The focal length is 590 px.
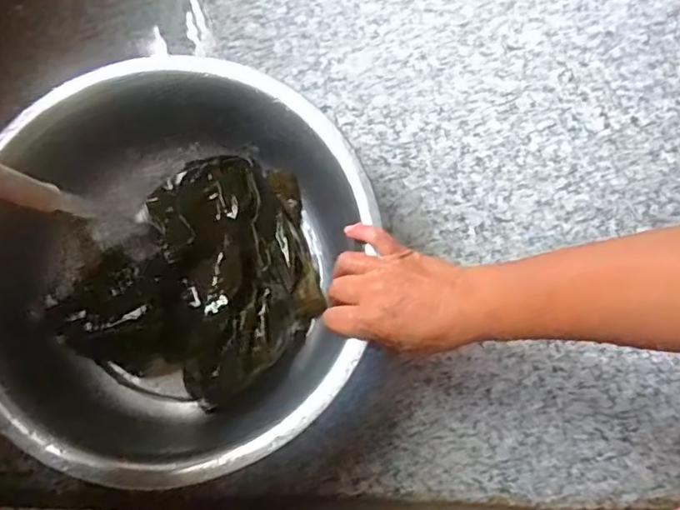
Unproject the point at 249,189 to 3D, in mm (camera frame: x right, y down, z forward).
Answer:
(-84, -61, 549)

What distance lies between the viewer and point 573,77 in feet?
2.083

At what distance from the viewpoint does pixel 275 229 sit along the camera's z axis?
0.548 metres

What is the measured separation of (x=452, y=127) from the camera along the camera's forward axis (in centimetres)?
61.7

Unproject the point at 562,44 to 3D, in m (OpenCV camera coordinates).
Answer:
(0.244, -0.231, 0.649)

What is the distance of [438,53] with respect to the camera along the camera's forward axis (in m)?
0.643

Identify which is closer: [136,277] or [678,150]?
[136,277]

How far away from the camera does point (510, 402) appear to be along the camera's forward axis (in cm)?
53.7

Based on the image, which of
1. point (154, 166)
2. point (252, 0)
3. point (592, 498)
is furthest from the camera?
point (252, 0)

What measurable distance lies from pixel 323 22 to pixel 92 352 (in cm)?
41.8

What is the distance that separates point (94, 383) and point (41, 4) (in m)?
0.407

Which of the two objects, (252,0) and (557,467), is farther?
(252,0)

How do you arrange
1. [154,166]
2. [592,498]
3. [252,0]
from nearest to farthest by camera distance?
[592,498], [154,166], [252,0]

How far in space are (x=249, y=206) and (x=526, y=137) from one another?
0.297 metres

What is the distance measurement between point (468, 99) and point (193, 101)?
0.934 feet

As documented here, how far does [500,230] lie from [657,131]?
208 millimetres

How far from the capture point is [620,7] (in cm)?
66.1

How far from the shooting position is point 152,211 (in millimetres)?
568

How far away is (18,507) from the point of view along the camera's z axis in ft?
1.563

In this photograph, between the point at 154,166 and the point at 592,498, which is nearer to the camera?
the point at 592,498

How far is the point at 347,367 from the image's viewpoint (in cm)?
44.7

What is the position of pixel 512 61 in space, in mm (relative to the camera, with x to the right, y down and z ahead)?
(187, -209, 639)

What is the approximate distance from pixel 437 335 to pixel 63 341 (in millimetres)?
339
